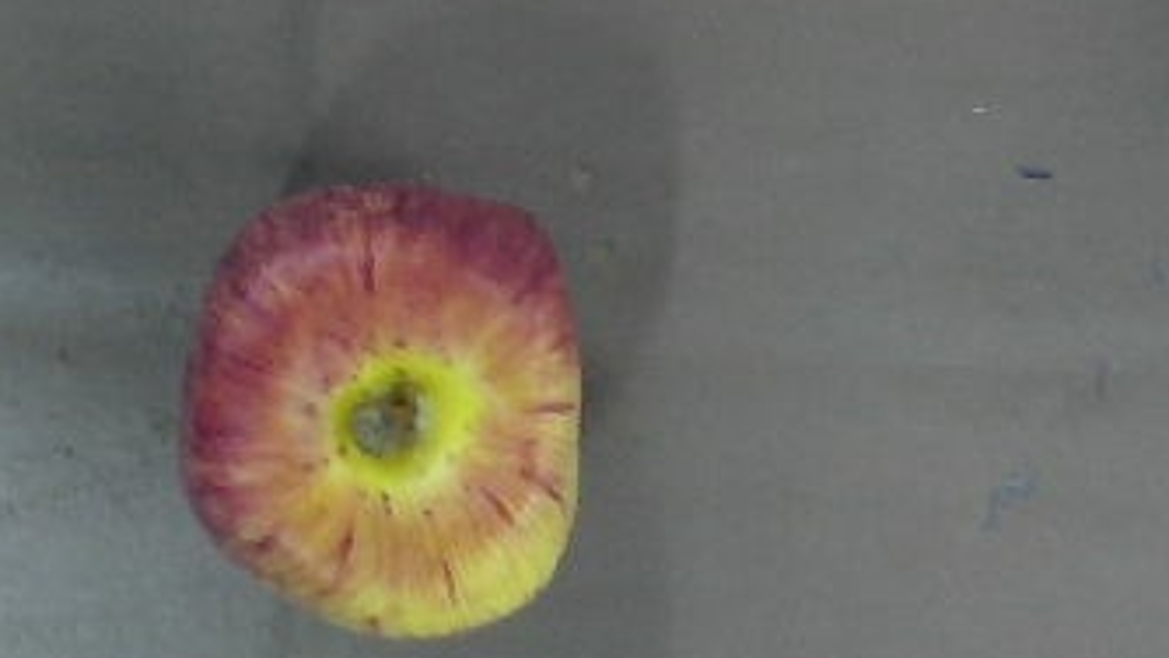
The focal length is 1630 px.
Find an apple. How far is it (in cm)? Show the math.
Pixel: (383, 379)
Endpoints: (381, 187), (381, 631)
Size in pixels = 631 − 187 = 444 px
Physical size ≈ 6.4 cm
Distance from the camera = focal length × physical size ÷ size in pixels = 1630 × 6.4 ÷ 444 = 23.5 cm
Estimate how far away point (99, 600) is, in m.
0.293
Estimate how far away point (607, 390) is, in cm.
29.6
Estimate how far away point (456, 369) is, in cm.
23.5
